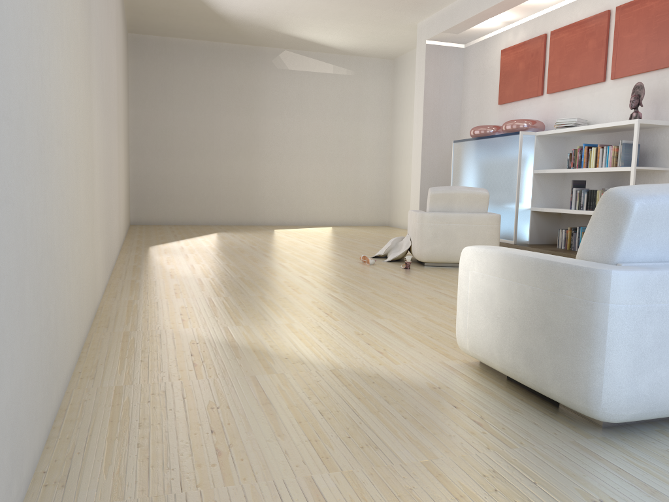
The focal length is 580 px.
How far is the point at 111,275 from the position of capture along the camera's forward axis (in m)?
5.05

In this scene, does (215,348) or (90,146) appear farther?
(90,146)

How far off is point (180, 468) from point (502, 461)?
37.4 inches

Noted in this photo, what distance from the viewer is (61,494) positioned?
4.92ft

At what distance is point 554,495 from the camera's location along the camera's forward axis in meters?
1.56

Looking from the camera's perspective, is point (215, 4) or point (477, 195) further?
point (215, 4)

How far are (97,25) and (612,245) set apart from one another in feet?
11.4

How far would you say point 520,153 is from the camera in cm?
714

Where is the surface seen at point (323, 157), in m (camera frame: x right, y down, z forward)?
(-0.24, -1.98, 12.22)

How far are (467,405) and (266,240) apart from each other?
6.76 metres

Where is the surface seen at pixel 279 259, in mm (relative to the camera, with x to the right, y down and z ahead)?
(-611, 91, 6491)

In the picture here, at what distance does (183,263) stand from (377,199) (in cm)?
734

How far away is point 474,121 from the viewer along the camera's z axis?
30.7ft

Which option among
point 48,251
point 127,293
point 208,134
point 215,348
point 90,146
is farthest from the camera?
point 208,134

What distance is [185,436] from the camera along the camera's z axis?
1861 mm

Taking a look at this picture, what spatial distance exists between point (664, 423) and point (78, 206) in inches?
102

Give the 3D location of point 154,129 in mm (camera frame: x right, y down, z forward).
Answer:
(-3461, -2331, 11142)

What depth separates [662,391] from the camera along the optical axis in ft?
6.33

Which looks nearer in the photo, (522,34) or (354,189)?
(522,34)

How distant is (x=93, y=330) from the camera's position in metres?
3.17

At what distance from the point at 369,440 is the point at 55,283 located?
1197mm

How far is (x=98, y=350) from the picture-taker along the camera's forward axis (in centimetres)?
280

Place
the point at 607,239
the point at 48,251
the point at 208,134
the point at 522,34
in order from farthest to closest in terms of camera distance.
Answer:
the point at 208,134
the point at 522,34
the point at 607,239
the point at 48,251
